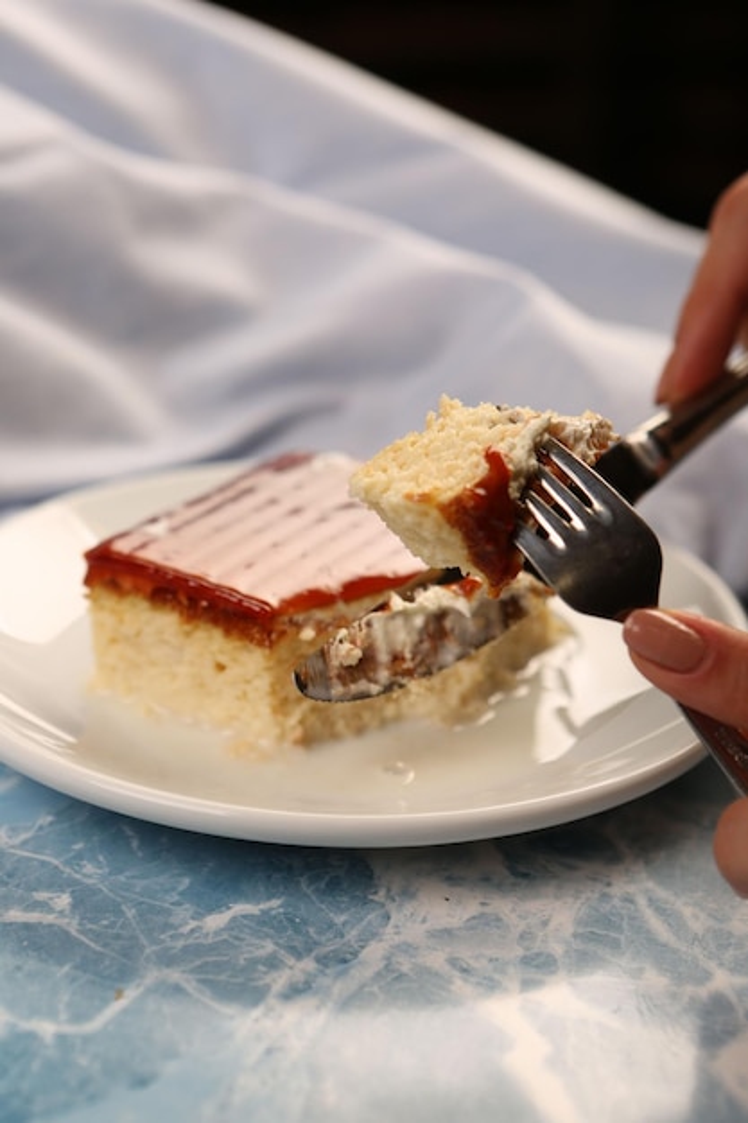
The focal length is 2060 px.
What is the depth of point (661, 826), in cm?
41.1
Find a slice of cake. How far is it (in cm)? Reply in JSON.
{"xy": [277, 609], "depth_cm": 42.4}
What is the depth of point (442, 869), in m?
0.392
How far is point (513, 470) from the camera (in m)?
0.379
